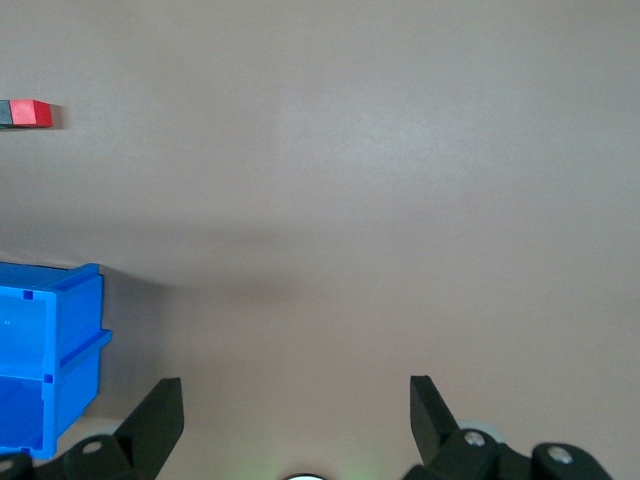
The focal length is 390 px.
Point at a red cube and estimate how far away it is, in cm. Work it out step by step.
Position in the image: (30, 112)
Opposite edges: (31, 99), (31, 126)
Span in pixels = 126 - 99 = 27 px
Real span: about 3.9 cm
Distance = focal length * real span / span in pixels = 390 * 3.9 / 27 = 56.3 cm
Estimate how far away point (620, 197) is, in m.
0.63
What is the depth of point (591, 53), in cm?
59.3
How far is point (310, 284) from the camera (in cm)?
65.7
